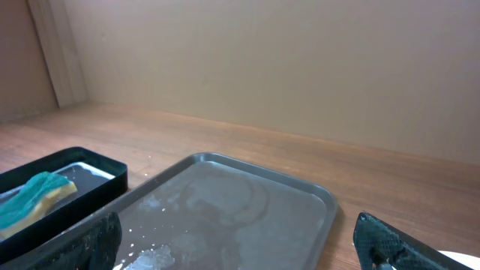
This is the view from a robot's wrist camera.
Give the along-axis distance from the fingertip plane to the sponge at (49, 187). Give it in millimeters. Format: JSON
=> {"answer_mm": 243}
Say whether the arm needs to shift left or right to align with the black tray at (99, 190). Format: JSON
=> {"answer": "left"}
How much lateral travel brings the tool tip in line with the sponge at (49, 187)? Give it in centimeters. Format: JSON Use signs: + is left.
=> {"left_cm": 30.5}
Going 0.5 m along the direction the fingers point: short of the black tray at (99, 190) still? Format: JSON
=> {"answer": false}
